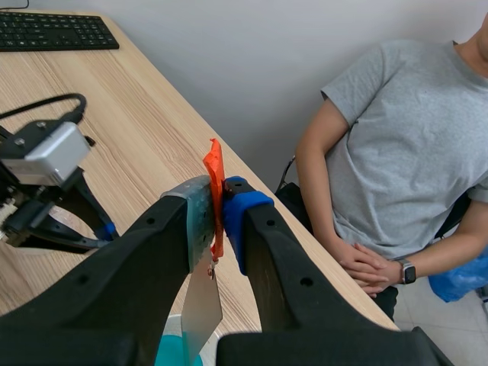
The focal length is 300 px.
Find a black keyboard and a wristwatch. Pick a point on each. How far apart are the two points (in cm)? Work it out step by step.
Black keyboard: at (24, 30), depth: about 59.4 cm
Wristwatch: at (409, 276), depth: about 72.2 cm
Gap across the image: about 99.9 cm
Depth gap = 72.2 - 59.4 = 12.8 cm
Straight-line distance = sqrt(gap across the image^2 + depth gap^2) = sqrt(99.9^2 + 12.8^2) = 100.7 cm
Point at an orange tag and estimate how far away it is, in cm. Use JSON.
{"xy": [217, 186], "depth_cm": 12.1}
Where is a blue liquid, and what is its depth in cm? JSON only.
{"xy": [170, 351], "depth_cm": 33.1}
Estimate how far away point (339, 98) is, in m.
0.789
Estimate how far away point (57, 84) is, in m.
0.557
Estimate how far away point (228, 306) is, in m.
0.414
